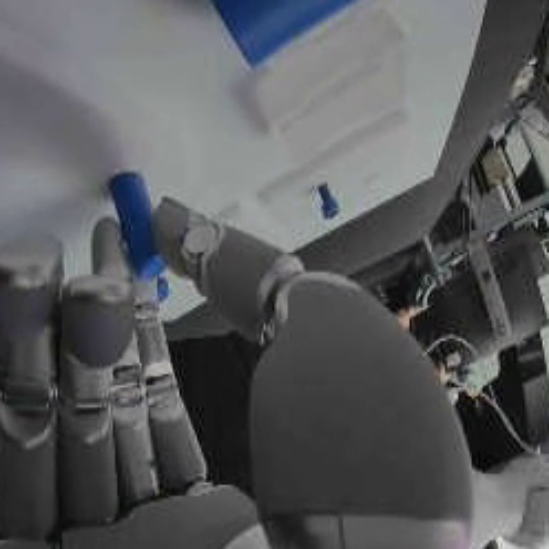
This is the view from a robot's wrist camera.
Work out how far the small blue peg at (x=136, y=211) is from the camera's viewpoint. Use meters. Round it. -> Somewhere near 0.12 m.
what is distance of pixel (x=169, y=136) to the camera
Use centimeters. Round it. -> Around 14 cm.
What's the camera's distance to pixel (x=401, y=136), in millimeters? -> Estimated at 219 mm.
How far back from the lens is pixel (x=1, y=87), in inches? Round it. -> About 3 in.
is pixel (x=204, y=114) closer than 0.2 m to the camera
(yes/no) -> yes
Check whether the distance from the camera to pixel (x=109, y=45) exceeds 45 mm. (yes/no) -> yes
